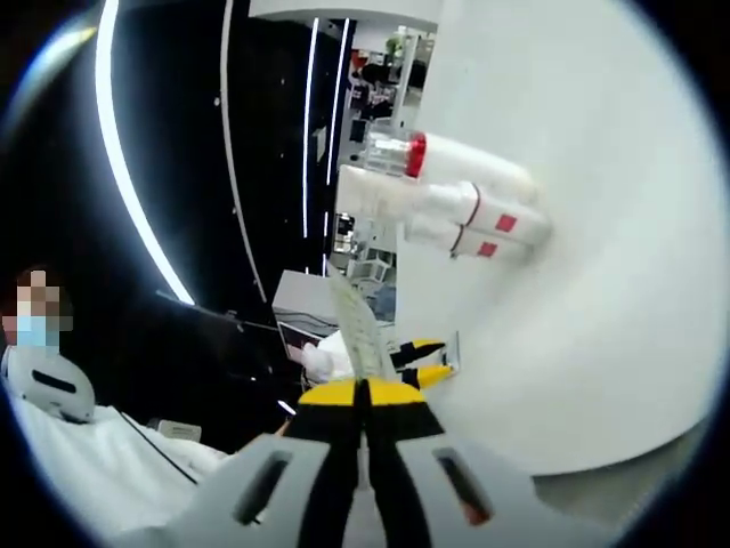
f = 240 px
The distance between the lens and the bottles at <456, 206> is 0.15 metres.
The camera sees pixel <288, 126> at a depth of 3.48 metres.
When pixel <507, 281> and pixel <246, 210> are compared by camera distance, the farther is pixel <246, 210>.
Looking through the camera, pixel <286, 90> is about 2.96 metres away.
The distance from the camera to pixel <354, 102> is 3.87 metres.
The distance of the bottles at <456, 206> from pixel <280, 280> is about 5.25 metres.
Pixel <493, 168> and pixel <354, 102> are 4.95 metres apart.
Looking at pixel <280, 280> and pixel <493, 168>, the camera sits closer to pixel <493, 168>.
